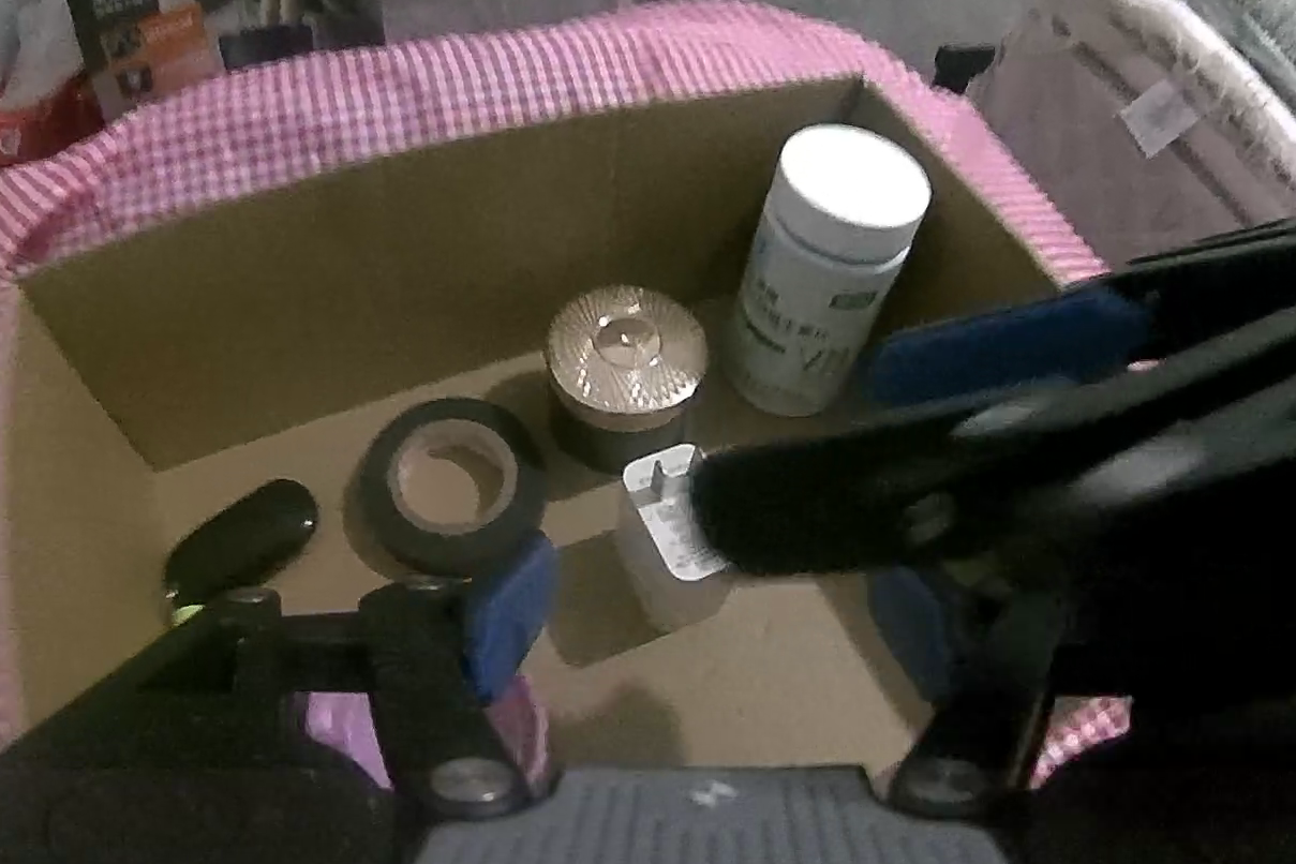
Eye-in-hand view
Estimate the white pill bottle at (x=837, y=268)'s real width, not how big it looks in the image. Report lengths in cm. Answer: roughly 5.3 centimeters
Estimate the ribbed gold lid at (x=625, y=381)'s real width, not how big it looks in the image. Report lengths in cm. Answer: roughly 5.7 centimeters
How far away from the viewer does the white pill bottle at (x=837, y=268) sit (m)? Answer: 0.267 meters.
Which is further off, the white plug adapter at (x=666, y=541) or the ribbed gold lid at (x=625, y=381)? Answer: Farther: the ribbed gold lid
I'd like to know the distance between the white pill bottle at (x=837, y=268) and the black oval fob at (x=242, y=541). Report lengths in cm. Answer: It's about 23.1 centimeters.
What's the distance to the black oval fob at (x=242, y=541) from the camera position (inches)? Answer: Roughly 9.6 inches from the viewpoint.
